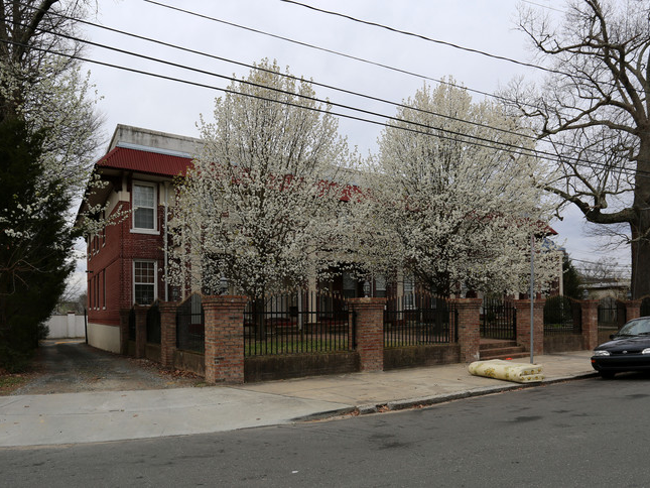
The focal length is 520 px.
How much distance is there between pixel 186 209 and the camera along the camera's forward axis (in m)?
16.3

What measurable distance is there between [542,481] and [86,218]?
14737 millimetres

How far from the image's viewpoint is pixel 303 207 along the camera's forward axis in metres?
15.6

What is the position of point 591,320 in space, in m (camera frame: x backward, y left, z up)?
(-19.87, -10.08, -2.88)

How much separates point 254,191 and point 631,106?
62.6 feet

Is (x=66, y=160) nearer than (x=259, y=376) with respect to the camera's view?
No

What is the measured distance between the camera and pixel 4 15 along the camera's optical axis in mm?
14141

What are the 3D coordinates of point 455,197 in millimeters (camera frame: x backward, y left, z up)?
(-17308, -4292, 1548)

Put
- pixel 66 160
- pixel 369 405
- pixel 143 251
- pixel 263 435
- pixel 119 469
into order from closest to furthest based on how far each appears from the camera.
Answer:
pixel 119 469 → pixel 263 435 → pixel 369 405 → pixel 66 160 → pixel 143 251

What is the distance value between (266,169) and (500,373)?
8584 millimetres

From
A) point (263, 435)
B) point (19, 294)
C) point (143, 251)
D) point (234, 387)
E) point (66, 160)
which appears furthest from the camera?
point (143, 251)

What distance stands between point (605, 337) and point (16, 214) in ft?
68.6

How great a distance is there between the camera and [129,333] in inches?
834

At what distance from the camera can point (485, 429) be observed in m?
7.38

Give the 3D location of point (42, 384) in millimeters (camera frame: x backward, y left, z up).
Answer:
(-11748, 6319, -3148)

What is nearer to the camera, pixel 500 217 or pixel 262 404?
pixel 262 404

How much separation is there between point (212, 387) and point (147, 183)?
13002 millimetres

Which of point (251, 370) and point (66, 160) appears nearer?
point (251, 370)

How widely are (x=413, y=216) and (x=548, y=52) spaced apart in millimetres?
11919

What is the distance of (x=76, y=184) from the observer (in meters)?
16.0

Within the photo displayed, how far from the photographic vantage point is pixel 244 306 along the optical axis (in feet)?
37.9

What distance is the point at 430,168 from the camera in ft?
58.5

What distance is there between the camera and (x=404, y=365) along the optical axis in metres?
13.9
